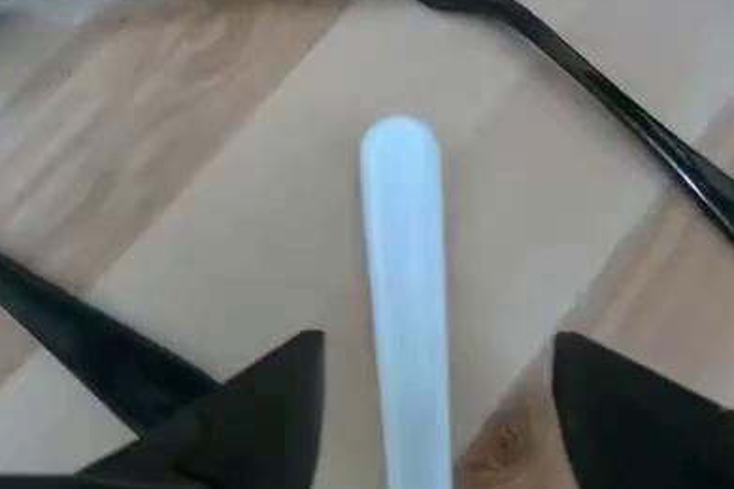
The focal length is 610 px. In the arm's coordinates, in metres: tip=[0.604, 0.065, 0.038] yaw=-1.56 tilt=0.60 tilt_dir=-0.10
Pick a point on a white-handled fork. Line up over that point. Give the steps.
White-handled fork: at (404, 289)
Where the gripper would land: (421, 366)
Error right in the picture ≈ -0.004 m
Error up in the picture ≈ 0.017 m
Picture right, in the arm's axes = (cos(yaw), sin(yaw)) = (cos(-1.56), sin(-1.56)) = (0.011, -1.000)
Picture up, in the arm's axes = (-sin(yaw), cos(yaw)) = (1.000, 0.011)
Move = error right * picture right + error up * picture up = -0.004 * (0.011, -1.000) + 0.017 * (1.000, 0.011) = (0.017, 0.004) m
Target = tip + move = (0.604, 0.065) + (0.017, 0.004) = (0.621, 0.069) m
Distance to move = sqrt(0.017^2 + 0.004^2) = 0.017 m
Already lined up (within 0.02 m)? 0.017 < 0.02, so yes
